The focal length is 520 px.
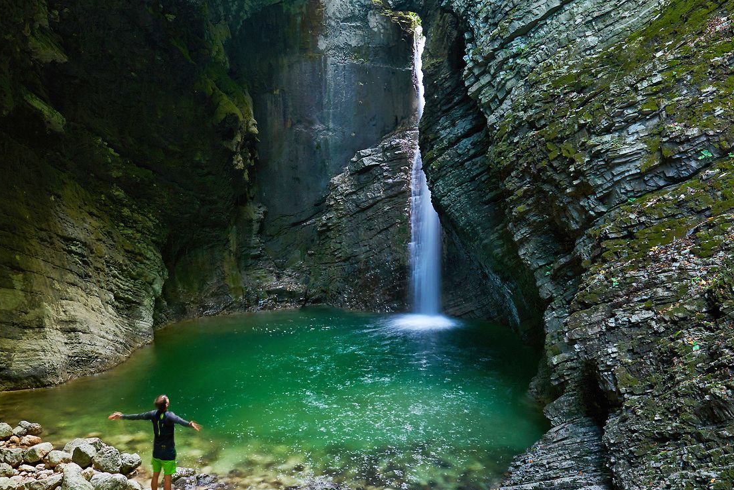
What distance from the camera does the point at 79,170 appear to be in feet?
48.2

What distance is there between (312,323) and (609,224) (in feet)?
40.3

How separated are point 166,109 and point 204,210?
4344mm

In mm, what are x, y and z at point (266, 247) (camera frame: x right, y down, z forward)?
(-4665, 99, 22984)

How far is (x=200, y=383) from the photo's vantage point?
1234cm

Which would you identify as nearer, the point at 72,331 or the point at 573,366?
the point at 573,366

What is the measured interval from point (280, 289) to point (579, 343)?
51.6 ft

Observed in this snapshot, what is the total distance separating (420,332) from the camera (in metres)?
18.0

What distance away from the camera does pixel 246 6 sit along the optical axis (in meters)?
21.7

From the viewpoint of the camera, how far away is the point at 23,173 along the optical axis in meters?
12.1

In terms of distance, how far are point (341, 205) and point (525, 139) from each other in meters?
12.4

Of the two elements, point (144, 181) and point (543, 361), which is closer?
point (543, 361)

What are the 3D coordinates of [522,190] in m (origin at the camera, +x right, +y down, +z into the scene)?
(3.19, -1.18, 11.68)

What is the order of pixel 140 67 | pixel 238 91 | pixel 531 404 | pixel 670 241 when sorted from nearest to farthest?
pixel 670 241 → pixel 531 404 → pixel 140 67 → pixel 238 91

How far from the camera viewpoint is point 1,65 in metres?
11.4

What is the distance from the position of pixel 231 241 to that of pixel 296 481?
15346 millimetres

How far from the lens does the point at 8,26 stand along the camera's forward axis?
11371mm

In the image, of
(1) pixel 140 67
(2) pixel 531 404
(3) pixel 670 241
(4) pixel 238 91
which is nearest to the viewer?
(3) pixel 670 241

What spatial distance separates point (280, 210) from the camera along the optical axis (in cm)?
2341

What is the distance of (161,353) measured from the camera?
49.2 feet

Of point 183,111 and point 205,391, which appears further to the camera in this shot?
point 183,111

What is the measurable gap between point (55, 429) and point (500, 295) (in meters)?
12.4

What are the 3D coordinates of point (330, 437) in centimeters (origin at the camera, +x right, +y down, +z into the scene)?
(-71, 334, 917)
